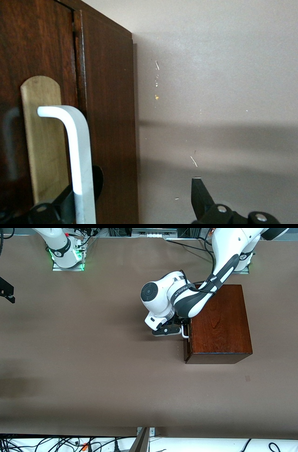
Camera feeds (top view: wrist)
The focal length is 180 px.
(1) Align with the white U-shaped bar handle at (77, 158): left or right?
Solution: left
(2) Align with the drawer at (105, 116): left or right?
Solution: left
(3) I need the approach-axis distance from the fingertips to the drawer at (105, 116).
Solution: approx. 0.032 m
